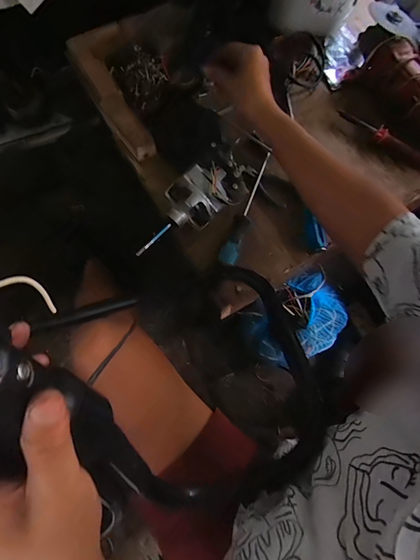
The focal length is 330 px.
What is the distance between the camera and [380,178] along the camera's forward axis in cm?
57.3

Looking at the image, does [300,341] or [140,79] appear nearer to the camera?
[140,79]

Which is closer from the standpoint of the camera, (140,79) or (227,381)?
(140,79)

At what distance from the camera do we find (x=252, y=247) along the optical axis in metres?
0.531

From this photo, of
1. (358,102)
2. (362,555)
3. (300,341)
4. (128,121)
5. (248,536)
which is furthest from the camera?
(300,341)

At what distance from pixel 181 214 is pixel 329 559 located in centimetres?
40.5

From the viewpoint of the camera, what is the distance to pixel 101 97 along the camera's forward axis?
23.27 inches

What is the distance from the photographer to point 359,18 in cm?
67.8

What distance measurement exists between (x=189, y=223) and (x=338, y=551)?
0.403 metres

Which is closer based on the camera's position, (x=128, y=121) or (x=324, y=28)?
(x=128, y=121)

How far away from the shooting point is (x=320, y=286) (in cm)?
78.9

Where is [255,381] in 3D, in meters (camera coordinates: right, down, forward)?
(0.107, 0.240, 0.779)

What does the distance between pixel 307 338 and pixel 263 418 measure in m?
0.212

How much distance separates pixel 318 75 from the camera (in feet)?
2.104

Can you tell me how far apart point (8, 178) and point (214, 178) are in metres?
0.592

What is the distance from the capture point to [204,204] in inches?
18.81

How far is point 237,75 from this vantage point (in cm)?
43.3

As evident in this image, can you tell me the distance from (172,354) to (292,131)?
1.799 ft

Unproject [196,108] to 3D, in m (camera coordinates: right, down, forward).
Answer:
(-0.023, -0.307, 0.587)

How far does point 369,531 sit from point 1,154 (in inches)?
36.92

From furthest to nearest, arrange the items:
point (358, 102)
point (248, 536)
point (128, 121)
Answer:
point (358, 102)
point (128, 121)
point (248, 536)

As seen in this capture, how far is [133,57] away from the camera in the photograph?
24.11 inches

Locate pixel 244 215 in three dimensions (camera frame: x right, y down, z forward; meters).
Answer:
(0.056, -0.104, 0.526)
